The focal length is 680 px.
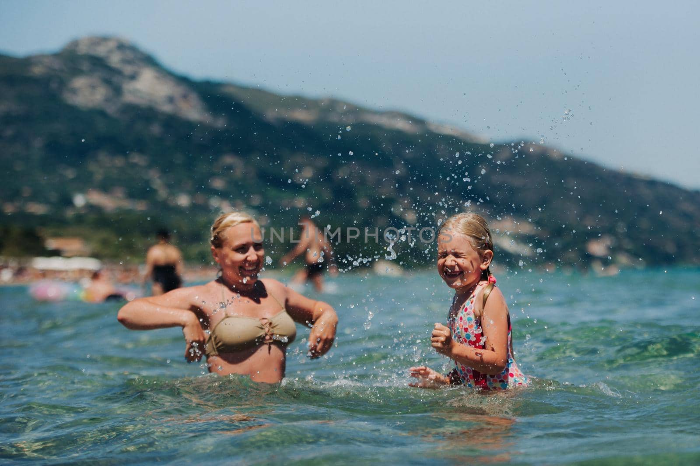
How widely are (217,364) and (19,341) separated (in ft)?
23.8

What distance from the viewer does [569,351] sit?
288 inches

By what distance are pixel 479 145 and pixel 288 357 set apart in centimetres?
553

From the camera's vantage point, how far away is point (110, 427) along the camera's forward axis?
4.32 m

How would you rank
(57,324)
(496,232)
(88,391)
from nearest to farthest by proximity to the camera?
(88,391) → (57,324) → (496,232)

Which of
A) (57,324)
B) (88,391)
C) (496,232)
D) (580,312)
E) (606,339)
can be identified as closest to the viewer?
(88,391)

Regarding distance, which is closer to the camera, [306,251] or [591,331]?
[591,331]

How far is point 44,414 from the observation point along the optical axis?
5.02 meters

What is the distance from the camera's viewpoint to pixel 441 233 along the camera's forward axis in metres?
4.77

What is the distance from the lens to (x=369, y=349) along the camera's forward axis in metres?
8.09

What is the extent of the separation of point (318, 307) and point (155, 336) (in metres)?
6.04

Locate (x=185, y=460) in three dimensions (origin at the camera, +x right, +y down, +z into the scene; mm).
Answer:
(-828, 1149, 3430)

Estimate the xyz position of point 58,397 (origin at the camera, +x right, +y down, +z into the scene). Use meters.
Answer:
(-2.48, 1.40, 5.80)

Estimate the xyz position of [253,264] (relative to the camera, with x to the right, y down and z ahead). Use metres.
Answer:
(-0.72, 0.24, 5.04)

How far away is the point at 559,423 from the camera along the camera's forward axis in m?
3.94

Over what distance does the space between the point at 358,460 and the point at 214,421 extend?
126 centimetres

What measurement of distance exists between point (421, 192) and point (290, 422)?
6860cm

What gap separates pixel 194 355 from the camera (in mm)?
4727

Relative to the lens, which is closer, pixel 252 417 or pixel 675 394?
pixel 252 417

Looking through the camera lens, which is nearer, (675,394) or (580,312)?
(675,394)

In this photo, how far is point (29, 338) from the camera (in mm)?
11516

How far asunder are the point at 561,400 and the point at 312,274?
567 inches

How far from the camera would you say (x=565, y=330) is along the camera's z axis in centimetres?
846
